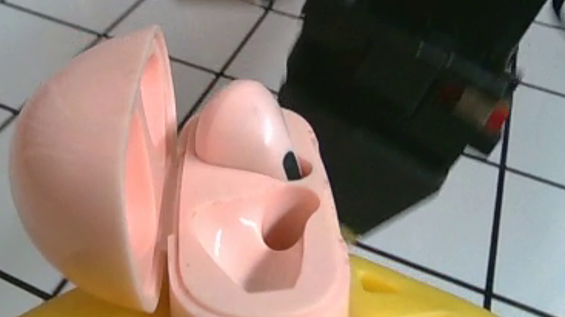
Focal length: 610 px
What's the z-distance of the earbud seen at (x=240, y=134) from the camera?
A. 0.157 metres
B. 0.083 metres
B
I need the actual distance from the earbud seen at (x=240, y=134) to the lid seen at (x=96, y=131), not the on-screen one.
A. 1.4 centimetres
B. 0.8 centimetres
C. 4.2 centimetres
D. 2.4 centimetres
D
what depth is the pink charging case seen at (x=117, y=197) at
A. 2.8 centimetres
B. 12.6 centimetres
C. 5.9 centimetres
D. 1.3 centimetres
C
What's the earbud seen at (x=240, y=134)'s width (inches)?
0.5 inches
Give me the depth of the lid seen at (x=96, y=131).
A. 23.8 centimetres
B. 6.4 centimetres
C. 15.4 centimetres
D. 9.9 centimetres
B
